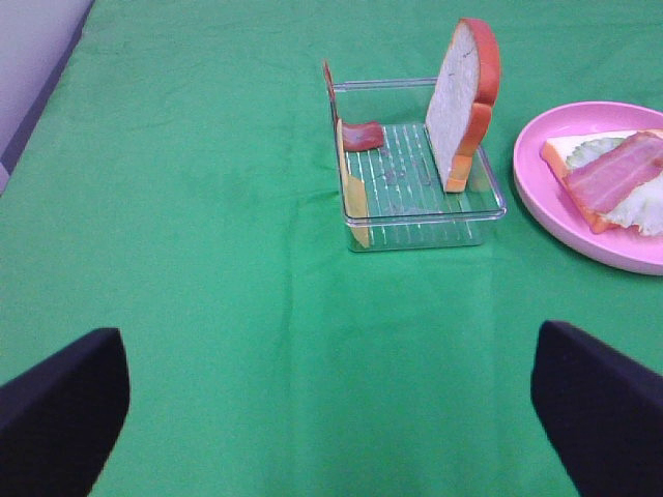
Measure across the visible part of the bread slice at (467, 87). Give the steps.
Physical size ~ 13.9 cm
Edge pixels: (440, 174), (487, 24)
Size in pixels = sqrt((487 - 440)**2 + (174 - 24)**2) = 157 px
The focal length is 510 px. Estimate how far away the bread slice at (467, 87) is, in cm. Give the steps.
Distance = focal length * physical size / size in pixels = 510 * 13.9 / 157 = 45.2 cm
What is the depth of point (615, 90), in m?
0.600
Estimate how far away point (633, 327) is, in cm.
40.0
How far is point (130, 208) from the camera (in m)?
0.478
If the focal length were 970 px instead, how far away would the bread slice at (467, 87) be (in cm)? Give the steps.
Distance = focal length * physical size / size in pixels = 970 * 13.9 / 157 = 85.9 cm
